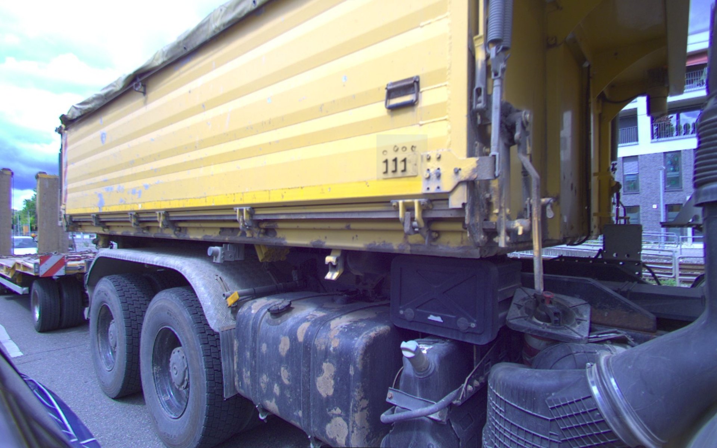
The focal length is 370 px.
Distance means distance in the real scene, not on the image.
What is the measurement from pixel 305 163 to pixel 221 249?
1.37m

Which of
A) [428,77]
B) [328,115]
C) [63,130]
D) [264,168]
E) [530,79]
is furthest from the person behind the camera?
[63,130]

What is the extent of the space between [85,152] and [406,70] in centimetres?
367

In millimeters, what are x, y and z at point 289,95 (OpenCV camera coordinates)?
(-253, -492, 1482)

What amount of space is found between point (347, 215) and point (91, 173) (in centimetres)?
305

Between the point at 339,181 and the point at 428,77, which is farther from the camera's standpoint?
the point at 339,181

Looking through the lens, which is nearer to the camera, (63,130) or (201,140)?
(201,140)

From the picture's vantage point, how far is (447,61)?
1.15 metres

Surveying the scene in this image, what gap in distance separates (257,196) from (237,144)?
0.78ft

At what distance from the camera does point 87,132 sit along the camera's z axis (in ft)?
11.4

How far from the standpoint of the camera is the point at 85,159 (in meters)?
3.50

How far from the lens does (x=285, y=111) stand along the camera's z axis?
1575 millimetres

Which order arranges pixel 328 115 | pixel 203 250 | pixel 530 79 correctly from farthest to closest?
1. pixel 203 250
2. pixel 328 115
3. pixel 530 79

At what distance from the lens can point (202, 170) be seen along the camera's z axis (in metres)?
1.93

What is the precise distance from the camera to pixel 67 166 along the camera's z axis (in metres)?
3.93

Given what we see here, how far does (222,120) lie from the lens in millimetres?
1641

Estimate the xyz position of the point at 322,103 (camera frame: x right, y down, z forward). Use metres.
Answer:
(-0.13, -0.47, 1.50)

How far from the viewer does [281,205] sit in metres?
1.88

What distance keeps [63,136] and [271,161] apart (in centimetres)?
355

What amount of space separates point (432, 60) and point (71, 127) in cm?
416

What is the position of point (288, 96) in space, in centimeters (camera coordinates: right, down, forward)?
(-26, -49, 149)

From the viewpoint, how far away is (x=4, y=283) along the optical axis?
719 cm

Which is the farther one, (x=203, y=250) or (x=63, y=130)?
(x=63, y=130)
